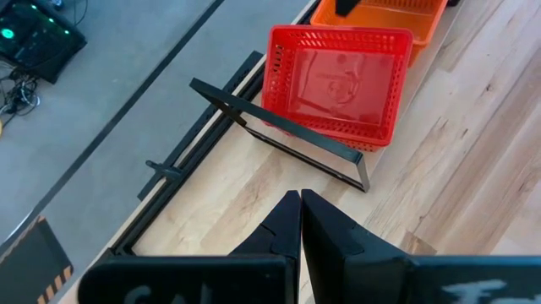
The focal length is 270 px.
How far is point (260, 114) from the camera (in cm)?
26.1
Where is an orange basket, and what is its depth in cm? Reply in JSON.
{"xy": [414, 15], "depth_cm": 40.7}
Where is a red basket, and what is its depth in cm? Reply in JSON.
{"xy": [336, 67], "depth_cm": 34.6}
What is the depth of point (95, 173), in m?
1.722
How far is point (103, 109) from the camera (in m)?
1.912
